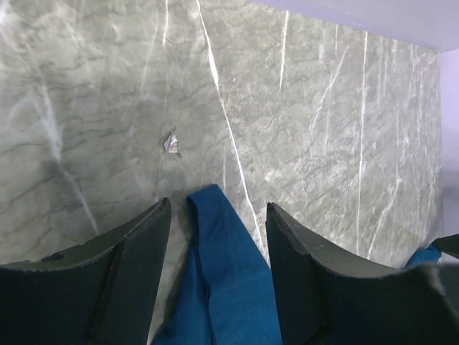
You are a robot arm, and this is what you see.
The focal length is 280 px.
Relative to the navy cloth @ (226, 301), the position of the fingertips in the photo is higher.
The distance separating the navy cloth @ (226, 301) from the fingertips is 7.5 centimeters.
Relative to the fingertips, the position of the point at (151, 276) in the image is lower.
